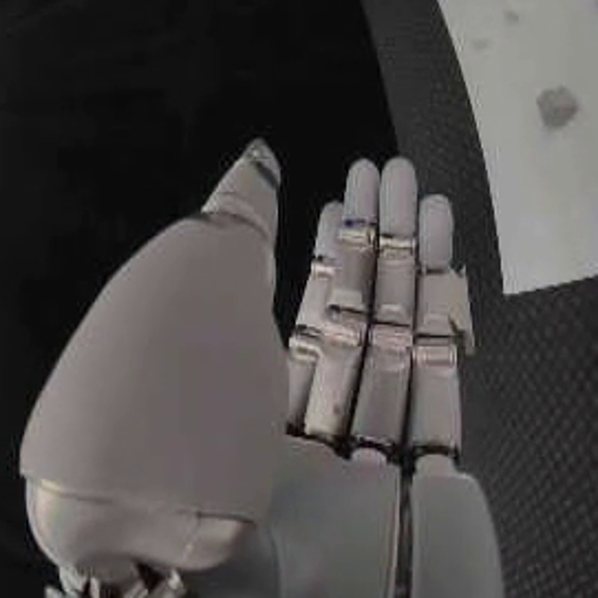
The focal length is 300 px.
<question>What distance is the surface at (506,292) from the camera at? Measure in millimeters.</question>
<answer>approximately 180 millimeters</answer>
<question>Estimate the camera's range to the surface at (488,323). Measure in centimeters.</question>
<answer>approximately 19.8 centimeters</answer>
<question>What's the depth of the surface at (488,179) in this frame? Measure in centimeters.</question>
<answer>approximately 18.3 centimeters</answer>
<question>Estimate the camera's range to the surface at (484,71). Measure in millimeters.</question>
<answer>approximately 165 millimeters</answer>
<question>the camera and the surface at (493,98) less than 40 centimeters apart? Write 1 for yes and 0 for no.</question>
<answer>1</answer>
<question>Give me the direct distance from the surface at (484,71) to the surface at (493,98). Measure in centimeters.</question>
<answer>approximately 1.8 centimeters</answer>
